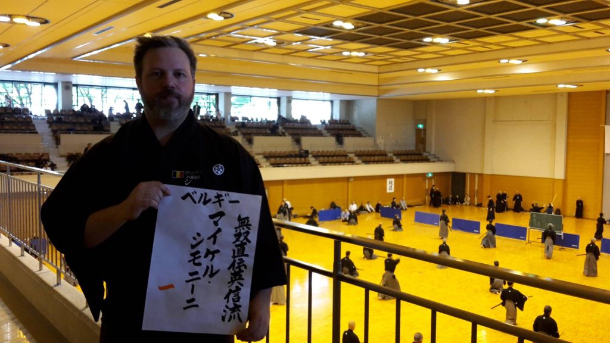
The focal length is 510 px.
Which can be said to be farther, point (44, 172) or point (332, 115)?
point (332, 115)

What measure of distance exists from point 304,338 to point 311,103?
30.1m

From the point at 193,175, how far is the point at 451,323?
1085 cm

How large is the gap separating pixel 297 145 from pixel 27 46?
20.4 m

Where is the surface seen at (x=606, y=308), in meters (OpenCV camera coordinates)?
(7.53, 3.43, 12.66)

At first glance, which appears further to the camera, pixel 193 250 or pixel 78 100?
pixel 78 100

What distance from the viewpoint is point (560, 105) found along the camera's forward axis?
94.9ft

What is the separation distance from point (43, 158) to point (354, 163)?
56.4 ft

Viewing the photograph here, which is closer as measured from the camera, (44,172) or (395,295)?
(395,295)

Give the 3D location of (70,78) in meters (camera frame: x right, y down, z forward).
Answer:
(-11.01, -4.38, 23.78)

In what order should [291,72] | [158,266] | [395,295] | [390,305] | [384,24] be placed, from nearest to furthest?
[158,266]
[395,295]
[390,305]
[384,24]
[291,72]

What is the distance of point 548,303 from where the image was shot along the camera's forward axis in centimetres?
1302

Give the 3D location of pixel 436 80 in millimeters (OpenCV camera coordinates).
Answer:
(6907, -4755, 26500)

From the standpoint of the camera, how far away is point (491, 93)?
98.8 feet

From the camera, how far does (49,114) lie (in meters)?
26.6

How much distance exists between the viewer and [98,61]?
19.5 m

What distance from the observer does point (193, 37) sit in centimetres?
1533

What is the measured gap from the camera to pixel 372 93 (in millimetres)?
31078

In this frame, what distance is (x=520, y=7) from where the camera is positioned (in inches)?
531

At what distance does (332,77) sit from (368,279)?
48.1ft

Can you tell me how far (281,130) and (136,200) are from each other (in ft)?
104

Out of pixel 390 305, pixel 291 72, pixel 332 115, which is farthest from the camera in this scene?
pixel 332 115

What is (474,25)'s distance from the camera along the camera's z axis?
15719 mm
